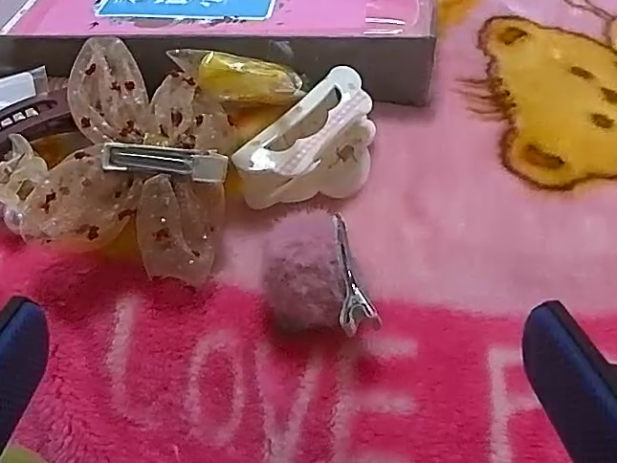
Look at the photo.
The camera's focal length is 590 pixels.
Suppose the arm on whichever side of the frame is closer handles the speckled bow clip at column 136, row 165. Is that the right-side arm?
=> no
With a dark bar growing down from the image's top, would the yellow packet at column 236, row 78 stay uncovered longer than the pink pompom clip at column 302, row 278?
=> no
If this photo were printed on thin paper and viewed through the back against a light, would the yellow packet at column 236, row 78 appear to the right or left of the speckled bow clip at column 136, row 165?
=> left
